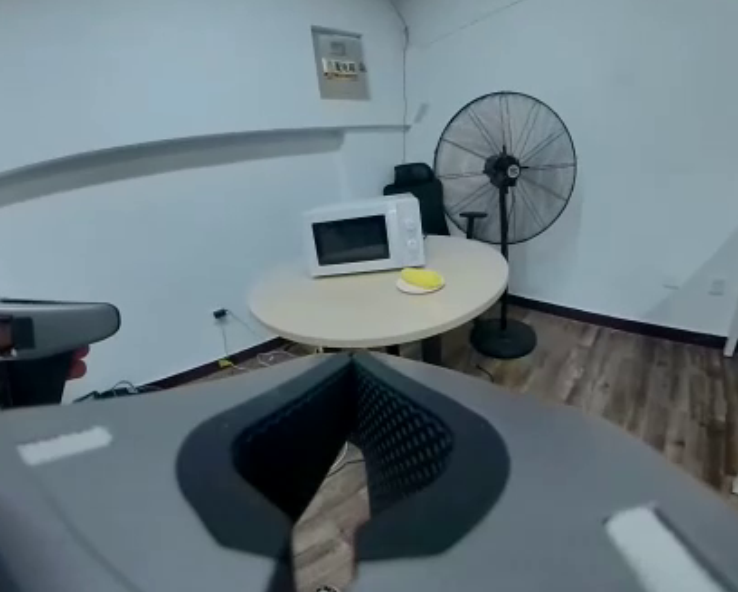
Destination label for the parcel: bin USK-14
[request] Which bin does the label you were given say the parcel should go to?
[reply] The parcel should go to bin USK-14.
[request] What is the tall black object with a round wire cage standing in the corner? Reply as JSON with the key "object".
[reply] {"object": "pedestal fan"}
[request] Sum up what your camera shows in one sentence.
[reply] A round table holding a white microwave and a plate with a yellow item stands in a pale room, with a big fan and a black chair behind it.
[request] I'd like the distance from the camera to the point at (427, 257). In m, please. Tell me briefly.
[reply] Around 1.103 m.
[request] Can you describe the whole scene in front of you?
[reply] I see a room with pale walls and a wood-look floor, with a round, light-coloured table in the middle. On the table are a white microwave and a small plate holding something yellow. Behind it are a black office chair and a large standing fan, and parts of grey and black equipment fill the foreground.
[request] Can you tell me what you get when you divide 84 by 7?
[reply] It's 12.
